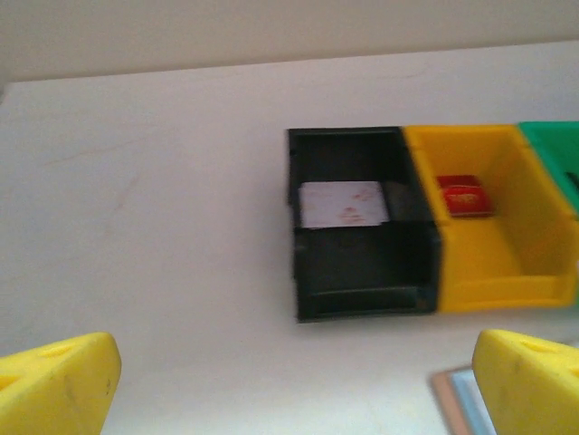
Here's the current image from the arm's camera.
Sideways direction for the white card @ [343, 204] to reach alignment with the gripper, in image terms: left.
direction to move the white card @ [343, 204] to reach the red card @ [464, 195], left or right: right
